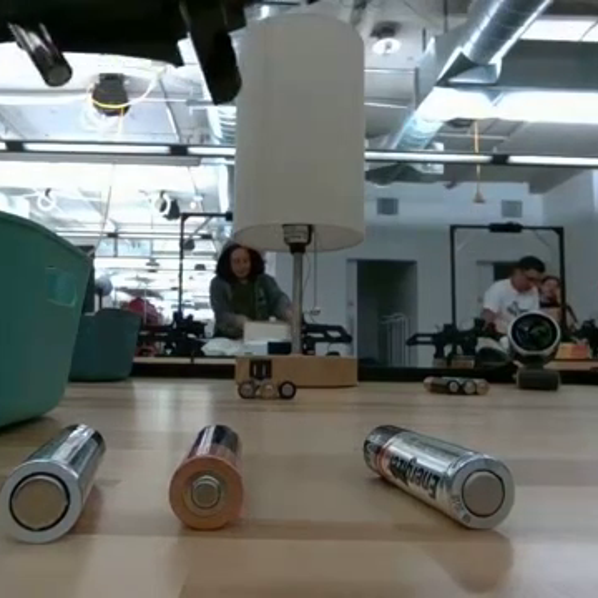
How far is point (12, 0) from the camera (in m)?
0.245
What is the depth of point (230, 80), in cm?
30.9
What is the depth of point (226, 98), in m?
0.327
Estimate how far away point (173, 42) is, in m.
0.264
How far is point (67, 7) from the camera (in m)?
0.241
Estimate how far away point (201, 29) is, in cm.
30.0
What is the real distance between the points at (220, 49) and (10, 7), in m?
0.117
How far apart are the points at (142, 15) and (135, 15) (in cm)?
0.3
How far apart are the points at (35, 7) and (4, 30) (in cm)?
22.8
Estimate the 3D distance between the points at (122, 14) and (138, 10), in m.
0.008
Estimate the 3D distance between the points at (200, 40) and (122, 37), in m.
0.062
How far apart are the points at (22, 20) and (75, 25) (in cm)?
2.6
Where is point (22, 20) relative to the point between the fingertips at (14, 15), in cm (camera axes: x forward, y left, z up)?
0.6, -0.1, 0.1
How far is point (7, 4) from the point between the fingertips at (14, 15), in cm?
1.0
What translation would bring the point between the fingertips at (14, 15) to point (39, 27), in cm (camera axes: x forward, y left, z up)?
0.4, -1.0, -0.3
